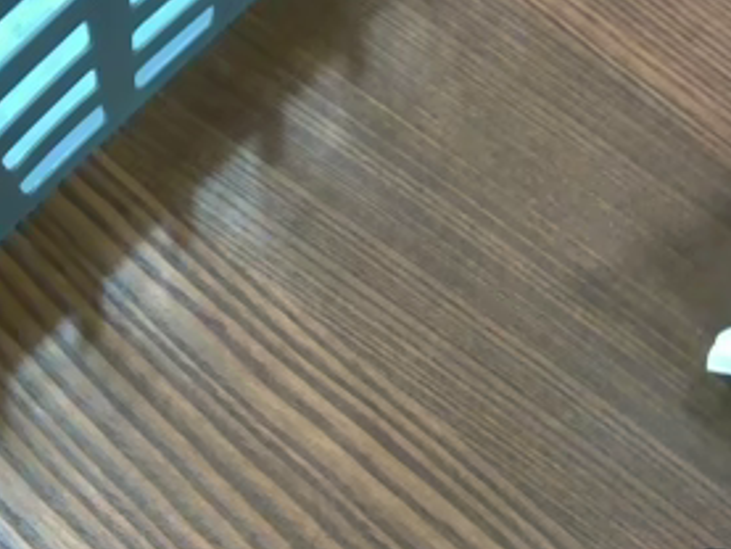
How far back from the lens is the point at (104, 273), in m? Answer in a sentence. That's 0.240 metres.
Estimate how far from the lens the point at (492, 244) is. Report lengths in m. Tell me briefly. Somewhere near 0.257 metres.
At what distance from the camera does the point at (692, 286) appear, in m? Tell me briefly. About 0.262 metres.
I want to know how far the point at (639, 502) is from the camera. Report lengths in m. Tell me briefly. 0.245 metres or so.
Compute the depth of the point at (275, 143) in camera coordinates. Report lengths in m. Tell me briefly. Approximately 0.255 metres.
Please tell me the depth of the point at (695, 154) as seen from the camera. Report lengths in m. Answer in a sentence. The depth is 0.272 metres.
